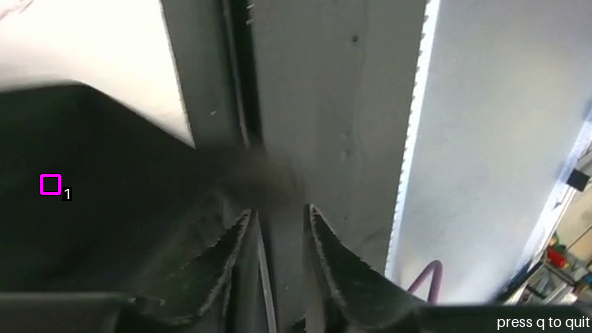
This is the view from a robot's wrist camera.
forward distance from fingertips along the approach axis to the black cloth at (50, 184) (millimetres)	21
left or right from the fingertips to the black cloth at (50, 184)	left
